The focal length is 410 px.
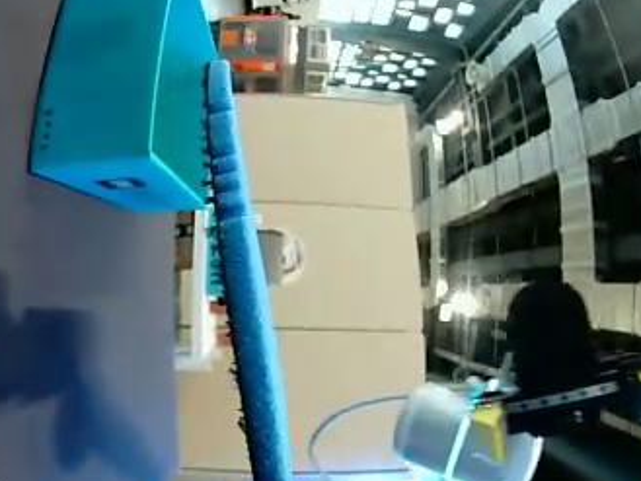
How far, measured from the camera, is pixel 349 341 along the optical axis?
2292mm

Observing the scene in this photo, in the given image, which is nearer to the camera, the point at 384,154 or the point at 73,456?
the point at 73,456

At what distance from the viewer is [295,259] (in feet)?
6.70

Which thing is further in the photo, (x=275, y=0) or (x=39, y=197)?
(x=275, y=0)

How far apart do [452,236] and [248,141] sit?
517.3 centimetres

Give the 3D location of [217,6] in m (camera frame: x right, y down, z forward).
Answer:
(-1.202, -3.076, 4.575)

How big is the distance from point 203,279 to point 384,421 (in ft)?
4.24

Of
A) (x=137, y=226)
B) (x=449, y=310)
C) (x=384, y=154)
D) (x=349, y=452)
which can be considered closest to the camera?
(x=137, y=226)

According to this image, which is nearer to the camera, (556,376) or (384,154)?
(556,376)

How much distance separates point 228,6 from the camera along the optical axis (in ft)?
16.79

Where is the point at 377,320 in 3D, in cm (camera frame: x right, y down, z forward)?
(33.1, 45.6, 235.0)

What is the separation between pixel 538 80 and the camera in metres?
5.07

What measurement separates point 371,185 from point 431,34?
5565 mm

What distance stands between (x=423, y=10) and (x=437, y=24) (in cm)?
43.4

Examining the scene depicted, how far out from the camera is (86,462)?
43.7 cm

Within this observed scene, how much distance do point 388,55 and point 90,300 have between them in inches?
291.04

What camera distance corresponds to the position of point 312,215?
8.204 feet

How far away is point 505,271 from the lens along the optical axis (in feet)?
18.45

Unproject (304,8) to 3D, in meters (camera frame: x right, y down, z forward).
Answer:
(-0.161, -3.810, 5.944)

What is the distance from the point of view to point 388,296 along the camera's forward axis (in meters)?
2.40

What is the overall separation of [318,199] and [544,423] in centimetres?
232.9

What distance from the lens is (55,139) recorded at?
35.4 cm

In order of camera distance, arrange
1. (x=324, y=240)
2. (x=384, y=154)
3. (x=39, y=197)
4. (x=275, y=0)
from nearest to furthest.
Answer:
(x=39, y=197), (x=324, y=240), (x=384, y=154), (x=275, y=0)
